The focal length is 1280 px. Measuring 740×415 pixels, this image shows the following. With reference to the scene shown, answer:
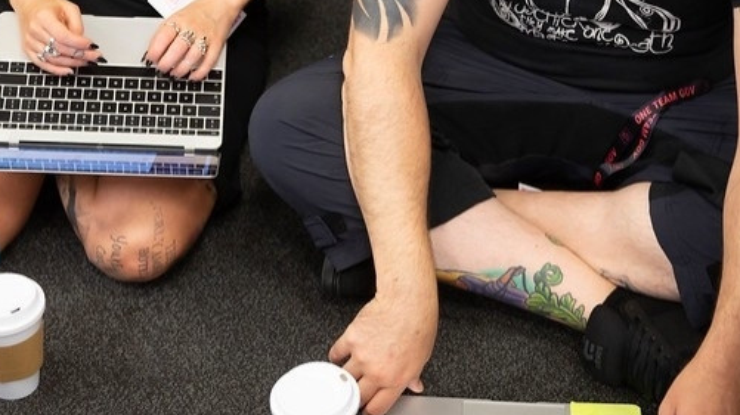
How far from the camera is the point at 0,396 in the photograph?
5.46 feet

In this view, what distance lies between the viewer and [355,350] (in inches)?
60.8

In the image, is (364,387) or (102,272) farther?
(102,272)

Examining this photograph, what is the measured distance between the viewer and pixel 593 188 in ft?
6.04

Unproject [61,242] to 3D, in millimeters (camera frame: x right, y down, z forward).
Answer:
(-453, 52, 1890)

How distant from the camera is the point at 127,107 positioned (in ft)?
5.80

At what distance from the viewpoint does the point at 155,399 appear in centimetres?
167

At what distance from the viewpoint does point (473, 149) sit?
1.81 metres

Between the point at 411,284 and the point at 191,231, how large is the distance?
1.41ft

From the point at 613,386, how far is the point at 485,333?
0.19 m

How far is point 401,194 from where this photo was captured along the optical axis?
158 centimetres

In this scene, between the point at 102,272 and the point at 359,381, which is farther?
the point at 102,272

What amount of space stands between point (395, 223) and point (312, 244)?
1.18 feet

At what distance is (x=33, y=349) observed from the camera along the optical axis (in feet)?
5.20

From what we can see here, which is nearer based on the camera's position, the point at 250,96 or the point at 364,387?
the point at 364,387

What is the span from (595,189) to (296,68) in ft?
2.04

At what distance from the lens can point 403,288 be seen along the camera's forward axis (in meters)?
1.55

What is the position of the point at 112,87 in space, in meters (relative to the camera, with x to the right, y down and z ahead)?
(-0.36, -0.17, 1.78)

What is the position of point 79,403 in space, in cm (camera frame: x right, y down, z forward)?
(-38, 25, 166)

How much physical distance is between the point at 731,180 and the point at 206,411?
72 centimetres

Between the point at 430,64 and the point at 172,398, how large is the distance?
1.90 ft
